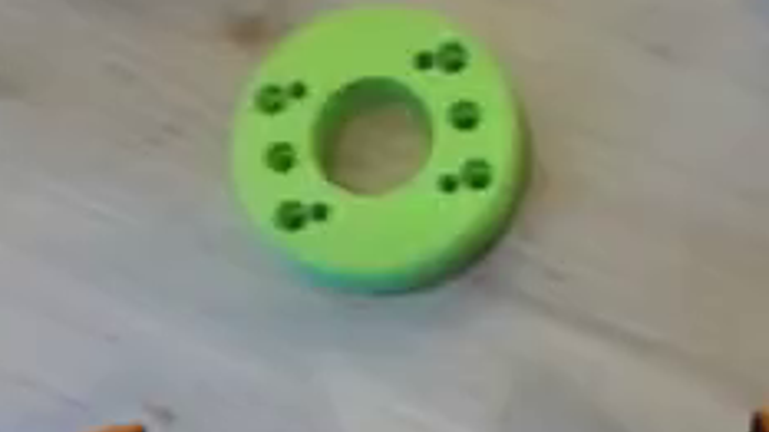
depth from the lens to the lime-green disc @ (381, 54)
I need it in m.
The camera is separated from the lime-green disc @ (381, 54) by 0.369 meters.
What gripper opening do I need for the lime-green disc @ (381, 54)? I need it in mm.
The breadth of the lime-green disc @ (381, 54) is about 89 millimeters.
